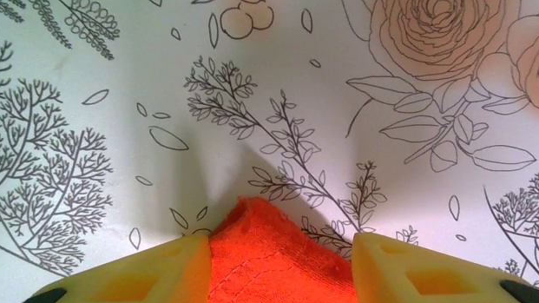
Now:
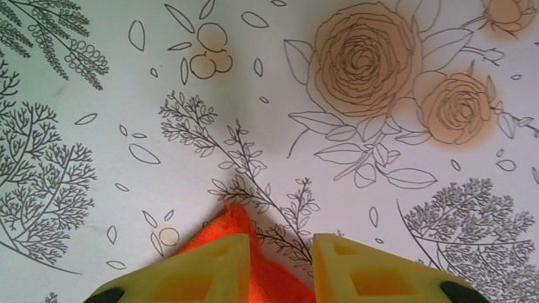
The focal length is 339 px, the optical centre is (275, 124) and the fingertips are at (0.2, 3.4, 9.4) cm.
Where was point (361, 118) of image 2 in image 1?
[439, 82]
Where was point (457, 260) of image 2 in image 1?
out of view
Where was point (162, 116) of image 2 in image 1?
[189, 90]
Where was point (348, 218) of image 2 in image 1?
[422, 210]
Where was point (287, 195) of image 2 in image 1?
[346, 184]
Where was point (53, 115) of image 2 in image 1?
[56, 94]
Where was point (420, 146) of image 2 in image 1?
[515, 116]
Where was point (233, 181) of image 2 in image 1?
[279, 168]
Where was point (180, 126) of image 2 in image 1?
[211, 101]
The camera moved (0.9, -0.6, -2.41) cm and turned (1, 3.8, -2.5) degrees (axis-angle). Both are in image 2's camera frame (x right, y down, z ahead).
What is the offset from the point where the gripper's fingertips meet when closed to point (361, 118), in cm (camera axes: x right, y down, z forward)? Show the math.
Match in image 1: (439, 82)
Lens distortion: small
Corrected for the turn = (439, 82) rotated by (-1, -3.8, 2.5) degrees = (413, 96)
Parallax in x = 413 − 361 = 52 px
Pixels from centre = 413 − 275 = 138 px
Depth = (focal length × move right − pixels from centre × move ahead) / parallax = (339 × 0.9 − 138 × (-2.41)) / 52 = (305.1 − (-332.58)) / 52 = 637.68 / 52 = 12.3 cm
Right of the camera = (x − centre x) × depth / focal length = (361 − 275) × 12.3 / 339 = 3.1 cm
Down from the camera = (y − centre y) × depth / focal length = (118 − 124) × 12.3 / 339 = -0.2 cm
From the fingertips = (right, down, depth) − fingertips = (3.1, -0.2, 12.3) − (0.2, 3.4, 9.4) = (2.9, -3.6, 2.9) cm
Is that point where the fingertips would close? no
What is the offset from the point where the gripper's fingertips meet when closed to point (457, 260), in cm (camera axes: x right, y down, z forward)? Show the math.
Match in image 1: out of view, so can't triangulate
Depth ≈ 14.1 cm
Right of the camera = (x − centre x) × depth / focal length = (457 − 275) × 14.1 / 339 = 7.6 cm
Down from the camera = (y − centre y) × depth / focal length = (260 − 124) × 14.1 / 339 = 5.7 cm
From the fingertips = (right, down, depth) − fingertips = (7.6, 5.7, 14.1) − (0.2, 3.4, 9.4) = (7.4, 2.3, 4.7) cm
Is that point where the fingertips would close? no
